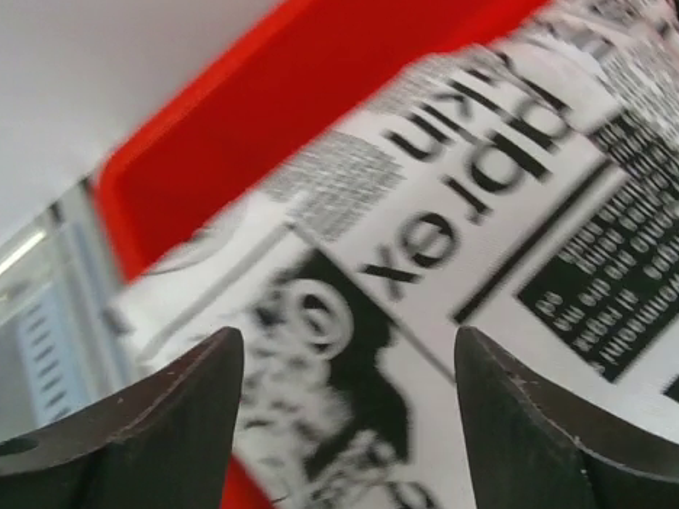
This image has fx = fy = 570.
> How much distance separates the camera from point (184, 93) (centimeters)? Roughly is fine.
Depth: 26 cm.
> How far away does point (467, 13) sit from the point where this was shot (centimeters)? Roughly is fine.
28 cm, roughly.
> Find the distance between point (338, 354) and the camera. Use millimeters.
Around 184 mm.
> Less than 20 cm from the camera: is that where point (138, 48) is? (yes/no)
No
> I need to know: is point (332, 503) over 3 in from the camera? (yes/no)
Yes
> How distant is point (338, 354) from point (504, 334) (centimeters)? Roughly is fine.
~5 cm
